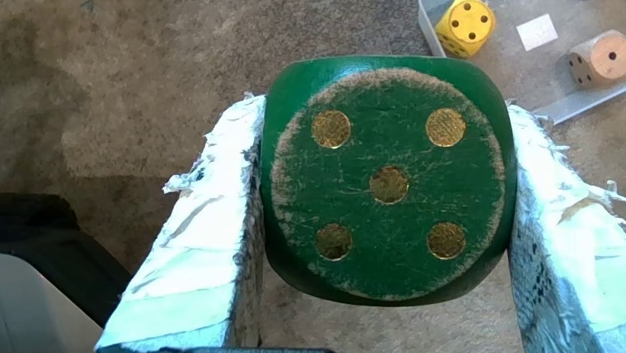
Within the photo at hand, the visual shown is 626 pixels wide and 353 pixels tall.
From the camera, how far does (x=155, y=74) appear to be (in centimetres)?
57.6

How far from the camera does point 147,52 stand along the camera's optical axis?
574mm

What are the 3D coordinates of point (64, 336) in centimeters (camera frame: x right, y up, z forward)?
(-17.2, -11.0, 35.4)

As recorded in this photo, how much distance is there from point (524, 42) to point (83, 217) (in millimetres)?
559

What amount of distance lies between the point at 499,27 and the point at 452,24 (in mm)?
85

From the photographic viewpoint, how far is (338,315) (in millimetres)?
590

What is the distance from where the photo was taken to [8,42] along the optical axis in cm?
58.3

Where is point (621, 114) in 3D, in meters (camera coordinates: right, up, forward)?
(0.364, 0.072, 0.552)

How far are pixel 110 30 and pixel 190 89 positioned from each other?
116mm

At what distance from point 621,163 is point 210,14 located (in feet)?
1.695

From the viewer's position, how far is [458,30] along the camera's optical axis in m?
0.498

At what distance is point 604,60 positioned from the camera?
0.497 metres

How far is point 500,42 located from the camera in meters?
0.548

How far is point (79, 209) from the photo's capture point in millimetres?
598
